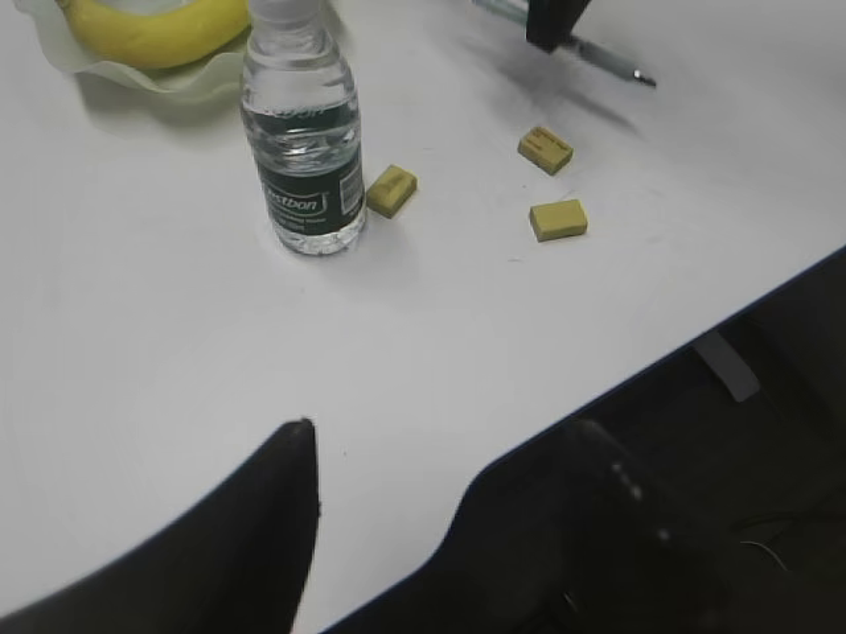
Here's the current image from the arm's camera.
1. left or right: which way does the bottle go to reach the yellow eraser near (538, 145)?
right
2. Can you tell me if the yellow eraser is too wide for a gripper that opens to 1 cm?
Yes
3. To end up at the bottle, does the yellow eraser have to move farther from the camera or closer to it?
closer
